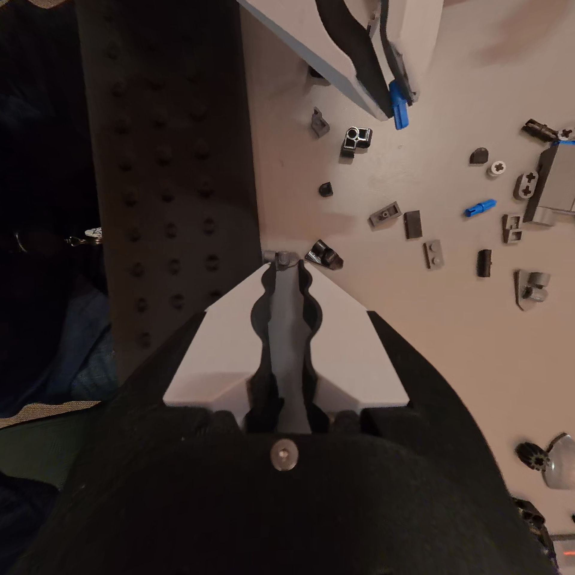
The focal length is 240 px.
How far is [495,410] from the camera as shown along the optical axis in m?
0.144

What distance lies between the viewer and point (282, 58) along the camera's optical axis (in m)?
0.151

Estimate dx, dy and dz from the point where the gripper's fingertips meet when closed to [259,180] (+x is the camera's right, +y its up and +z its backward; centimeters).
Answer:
(-1.9, 5.5, -0.4)

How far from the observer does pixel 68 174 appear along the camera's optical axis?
0.899ft

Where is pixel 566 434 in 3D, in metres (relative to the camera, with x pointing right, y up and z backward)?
(0.160, -0.084, -0.139)

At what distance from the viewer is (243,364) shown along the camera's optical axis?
72 mm

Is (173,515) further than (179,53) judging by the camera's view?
No

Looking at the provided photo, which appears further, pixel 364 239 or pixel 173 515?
pixel 364 239

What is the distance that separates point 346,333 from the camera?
0.084 m

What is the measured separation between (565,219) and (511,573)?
0.581 ft

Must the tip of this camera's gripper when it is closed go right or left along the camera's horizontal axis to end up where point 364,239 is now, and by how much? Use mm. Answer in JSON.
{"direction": "right", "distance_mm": 48}

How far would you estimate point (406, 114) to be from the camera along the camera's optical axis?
0.090 meters

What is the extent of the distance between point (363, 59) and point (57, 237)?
291mm

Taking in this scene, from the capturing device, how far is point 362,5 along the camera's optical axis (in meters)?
0.144

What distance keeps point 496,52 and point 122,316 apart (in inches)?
10.55

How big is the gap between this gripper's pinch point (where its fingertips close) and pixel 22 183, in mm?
255

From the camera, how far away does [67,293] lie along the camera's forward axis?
0.255m

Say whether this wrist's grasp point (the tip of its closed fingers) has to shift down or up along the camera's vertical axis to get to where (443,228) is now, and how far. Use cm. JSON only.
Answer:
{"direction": "up", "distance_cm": 2.0}

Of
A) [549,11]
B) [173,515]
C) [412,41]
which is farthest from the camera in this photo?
[549,11]

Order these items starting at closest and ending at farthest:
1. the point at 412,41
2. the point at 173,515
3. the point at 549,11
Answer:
the point at 173,515 → the point at 412,41 → the point at 549,11

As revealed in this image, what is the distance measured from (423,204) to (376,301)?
0.064 m

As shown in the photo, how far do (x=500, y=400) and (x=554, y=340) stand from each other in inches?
1.81

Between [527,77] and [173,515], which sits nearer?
[173,515]

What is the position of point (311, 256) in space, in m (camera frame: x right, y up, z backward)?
(0.015, 0.020, -0.151)

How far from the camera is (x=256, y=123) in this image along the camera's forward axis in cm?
15.5

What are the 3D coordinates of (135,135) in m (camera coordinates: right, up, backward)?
(-0.091, 0.090, -0.144)

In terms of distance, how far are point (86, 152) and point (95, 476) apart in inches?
14.57
